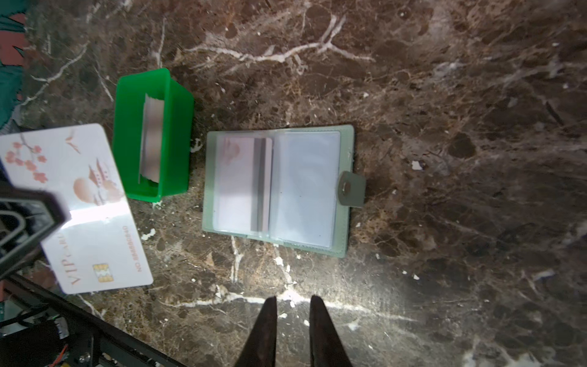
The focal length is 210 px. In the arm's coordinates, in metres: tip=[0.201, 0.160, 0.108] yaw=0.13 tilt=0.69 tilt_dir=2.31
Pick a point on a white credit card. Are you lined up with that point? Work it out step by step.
White credit card: pixel (79, 206)
Where the gripper would land if lowered straight down: (336, 260)
Offset right in the picture ~ -0.106 m
Offset up in the picture ~ 0.044 m
Picture right, in the arm's axes = (cos(yaw), sin(yaw)) = (cos(0.13), sin(0.13)) = (0.992, 0.130)
Picture up, in the arm's axes = (-sin(yaw), cos(yaw)) = (-0.130, 0.992)
Move = offset right * picture right + offset up * picture up = -0.106 * (0.992, 0.130) + 0.044 * (-0.130, 0.992) = (-0.111, 0.030) m
Target = tip + move = (0.201, 0.160) + (-0.111, 0.030) = (0.090, 0.190) m
Distance to move = sqrt((-0.111)**2 + 0.030**2) = 0.115 m
Lined up (within 0.02 m)? 0.115 >= 0.02, so no
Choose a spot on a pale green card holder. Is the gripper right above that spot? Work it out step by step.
Pale green card holder: pixel (340, 228)
Where the gripper would land if lowered straight down: (336, 260)
Offset right in the picture ~ 0.006 m
Offset up in the picture ~ 0.026 m
Picture right, in the arm's axes = (cos(yaw), sin(yaw)) = (cos(0.13), sin(0.13)) = (0.992, 0.130)
Picture up, in the arm's axes = (-sin(yaw), cos(yaw)) = (-0.130, 0.992)
Move = offset right * picture right + offset up * picture up = 0.006 * (0.992, 0.130) + 0.026 * (-0.130, 0.992) = (0.003, 0.027) m
Target = tip + move = (0.201, 0.160) + (0.003, 0.027) = (0.204, 0.187) m
Distance to move = sqrt(0.003**2 + 0.027**2) = 0.027 m
Lined up (within 0.02 m)? 0.027 >= 0.02, so no
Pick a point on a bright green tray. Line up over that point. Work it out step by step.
Bright green tray: pixel (177, 127)
Where the gripper would land if lowered straight down: (336, 260)
Offset right in the picture ~ -0.167 m
Offset up in the picture ~ 0.129 m
Picture right, in the arm's axes = (cos(yaw), sin(yaw)) = (cos(0.13), sin(0.13)) = (0.992, 0.130)
Picture up, in the arm's axes = (-sin(yaw), cos(yaw)) = (-0.130, 0.992)
Move = offset right * picture right + offset up * picture up = -0.167 * (0.992, 0.130) + 0.129 * (-0.130, 0.992) = (-0.182, 0.106) m
Target = tip + move = (0.201, 0.160) + (-0.182, 0.106) = (0.019, 0.266) m
Distance to move = sqrt((-0.182)**2 + 0.106**2) = 0.211 m
Already lined up (within 0.02 m)? 0.211 >= 0.02, so no
